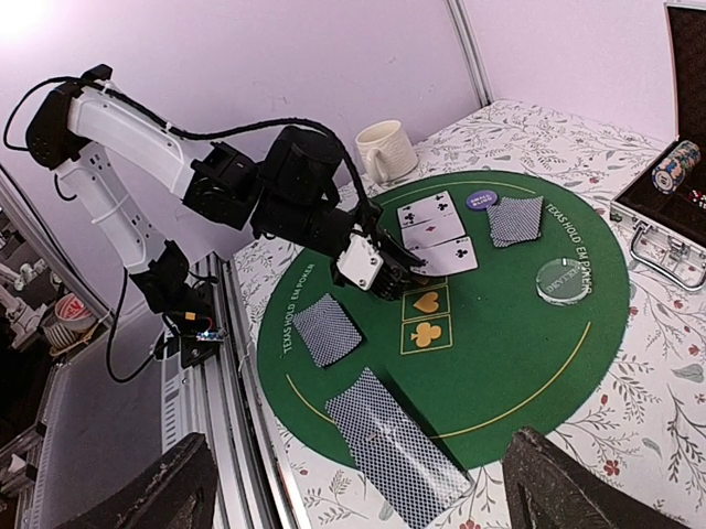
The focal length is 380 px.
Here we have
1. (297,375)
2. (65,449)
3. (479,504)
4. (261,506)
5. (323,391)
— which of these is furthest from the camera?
(65,449)

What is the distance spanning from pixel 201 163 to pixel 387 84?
532 millimetres

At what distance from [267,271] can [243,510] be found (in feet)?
1.30

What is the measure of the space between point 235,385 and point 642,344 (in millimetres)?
470

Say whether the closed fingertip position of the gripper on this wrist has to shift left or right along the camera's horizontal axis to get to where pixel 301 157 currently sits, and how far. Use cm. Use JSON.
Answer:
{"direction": "left", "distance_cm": 5.3}

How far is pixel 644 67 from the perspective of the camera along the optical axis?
401mm

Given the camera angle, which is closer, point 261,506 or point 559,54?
point 261,506

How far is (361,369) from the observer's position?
0.40 meters

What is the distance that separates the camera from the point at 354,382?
1.264 ft

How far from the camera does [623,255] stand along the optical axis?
34.9cm

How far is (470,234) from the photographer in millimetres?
485

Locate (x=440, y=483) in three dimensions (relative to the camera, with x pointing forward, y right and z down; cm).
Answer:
(26.5, 7.0, 18.0)

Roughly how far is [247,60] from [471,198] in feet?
1.59

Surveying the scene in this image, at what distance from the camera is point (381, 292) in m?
0.36

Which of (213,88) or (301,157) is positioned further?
(213,88)

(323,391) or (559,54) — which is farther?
(559,54)

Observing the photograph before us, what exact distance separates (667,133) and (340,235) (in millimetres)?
546

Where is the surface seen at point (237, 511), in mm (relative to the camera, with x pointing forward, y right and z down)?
(313, -120, 255)

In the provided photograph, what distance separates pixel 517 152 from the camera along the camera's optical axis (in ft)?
1.93

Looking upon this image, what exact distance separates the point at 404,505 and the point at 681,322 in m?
0.31

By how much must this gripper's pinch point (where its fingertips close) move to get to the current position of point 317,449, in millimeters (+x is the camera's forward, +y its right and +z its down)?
(248, -39, 134)

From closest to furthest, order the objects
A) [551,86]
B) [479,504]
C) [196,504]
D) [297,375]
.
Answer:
[196,504], [479,504], [297,375], [551,86]

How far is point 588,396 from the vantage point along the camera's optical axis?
0.27m

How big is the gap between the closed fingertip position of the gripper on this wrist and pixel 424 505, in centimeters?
22.8

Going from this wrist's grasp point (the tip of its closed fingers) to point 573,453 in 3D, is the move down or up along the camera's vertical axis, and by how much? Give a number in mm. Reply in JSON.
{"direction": "down", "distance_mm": 101}

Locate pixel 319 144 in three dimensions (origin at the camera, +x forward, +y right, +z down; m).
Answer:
(0.366, -0.036, -0.118)

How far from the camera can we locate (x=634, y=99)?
45.6cm
